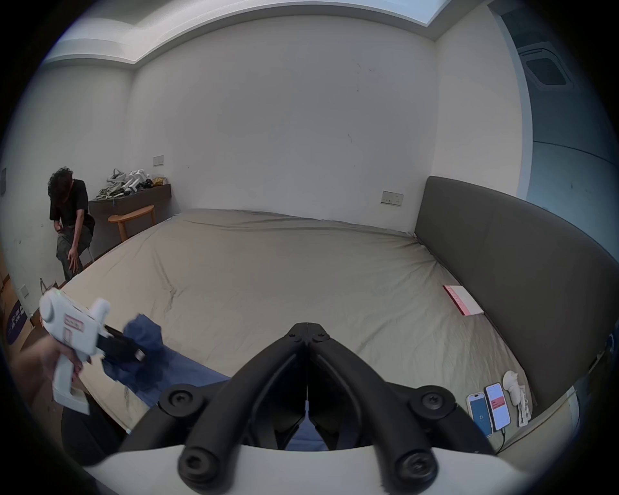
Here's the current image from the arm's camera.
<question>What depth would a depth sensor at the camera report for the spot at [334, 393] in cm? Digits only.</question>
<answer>6.2</answer>
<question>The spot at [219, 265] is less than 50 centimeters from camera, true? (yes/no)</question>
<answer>No</answer>
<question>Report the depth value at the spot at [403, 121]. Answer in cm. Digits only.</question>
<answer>103.1</answer>
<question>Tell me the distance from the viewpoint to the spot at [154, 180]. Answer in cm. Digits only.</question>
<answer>125.0</answer>
